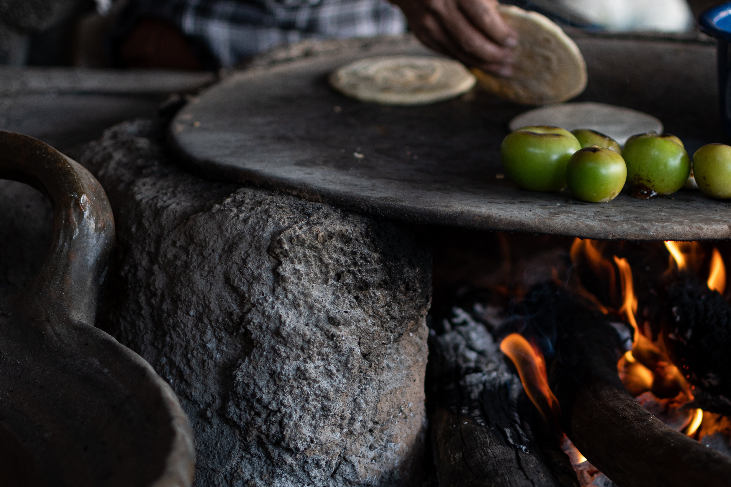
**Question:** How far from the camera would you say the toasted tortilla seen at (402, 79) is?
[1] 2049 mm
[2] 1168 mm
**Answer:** 2

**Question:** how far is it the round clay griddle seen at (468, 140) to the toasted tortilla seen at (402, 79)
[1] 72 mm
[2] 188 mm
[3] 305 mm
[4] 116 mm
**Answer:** 2

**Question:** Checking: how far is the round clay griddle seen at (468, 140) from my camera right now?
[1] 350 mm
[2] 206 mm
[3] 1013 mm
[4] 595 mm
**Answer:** 3

